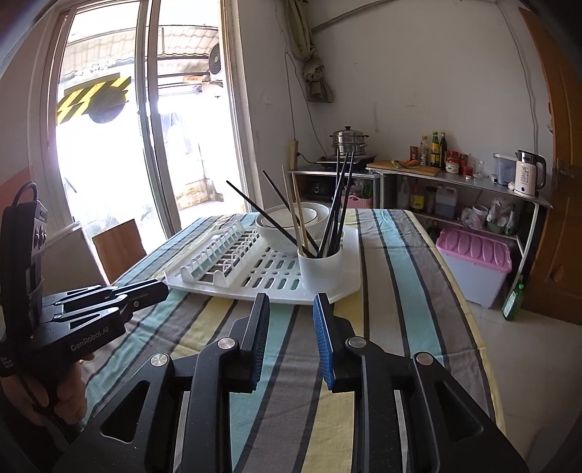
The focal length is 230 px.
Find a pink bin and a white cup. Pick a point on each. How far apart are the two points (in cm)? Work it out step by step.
Pink bin: at (479, 261), depth ≈ 90.6 cm
White cup: at (322, 275), depth ≈ 32.1 cm
Difference in the image plane ≈ 101.3 cm
Depth difference = 90.6 − 32.1 = 58.5 cm
Distance = √(difference in the image plane² + depth difference²) = √(101.3² + 58.5²) = 117.0 cm
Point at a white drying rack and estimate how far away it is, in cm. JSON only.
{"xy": [204, 271], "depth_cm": 43.5}
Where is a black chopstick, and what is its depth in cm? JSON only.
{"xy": [286, 234], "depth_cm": 34.2}
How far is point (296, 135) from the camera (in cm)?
163.6
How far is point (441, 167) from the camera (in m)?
1.23
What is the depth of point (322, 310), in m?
0.10
